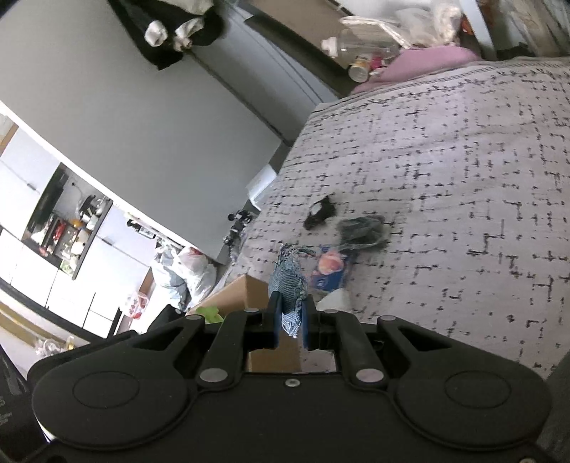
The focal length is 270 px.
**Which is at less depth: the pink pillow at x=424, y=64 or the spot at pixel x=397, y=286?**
the spot at pixel x=397, y=286

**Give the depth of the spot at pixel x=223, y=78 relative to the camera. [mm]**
about 1385 millimeters

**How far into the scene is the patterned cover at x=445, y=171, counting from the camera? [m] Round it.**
about 0.32 meters

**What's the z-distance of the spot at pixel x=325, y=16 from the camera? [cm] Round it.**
about 71 centimeters

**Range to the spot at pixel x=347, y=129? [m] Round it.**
about 0.53 meters

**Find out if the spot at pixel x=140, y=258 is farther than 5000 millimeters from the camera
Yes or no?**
no

